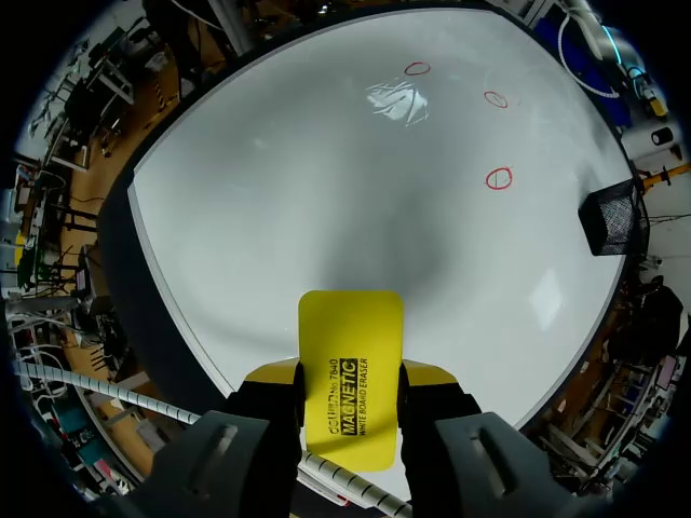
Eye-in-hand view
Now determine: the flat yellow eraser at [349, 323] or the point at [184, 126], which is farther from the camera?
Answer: The point at [184, 126].
